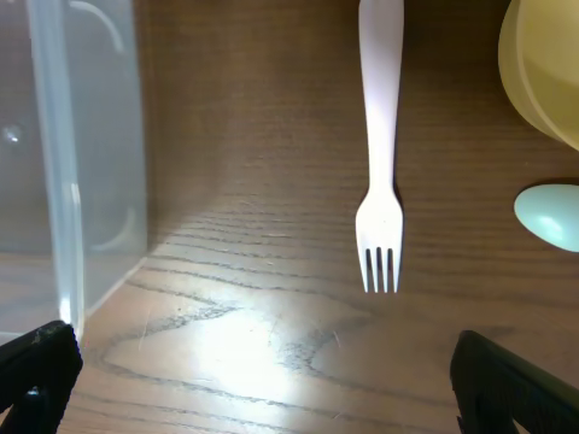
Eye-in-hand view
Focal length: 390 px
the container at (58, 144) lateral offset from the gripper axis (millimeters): 125 to the left
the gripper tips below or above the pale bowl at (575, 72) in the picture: below
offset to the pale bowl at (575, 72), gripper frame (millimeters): 156 to the right / 56 up / 133 forward
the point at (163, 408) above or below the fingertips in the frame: below
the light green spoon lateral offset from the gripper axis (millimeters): 163 to the right
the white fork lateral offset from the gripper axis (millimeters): 65 to the right
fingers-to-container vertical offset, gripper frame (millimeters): 12 up
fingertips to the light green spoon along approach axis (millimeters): 110
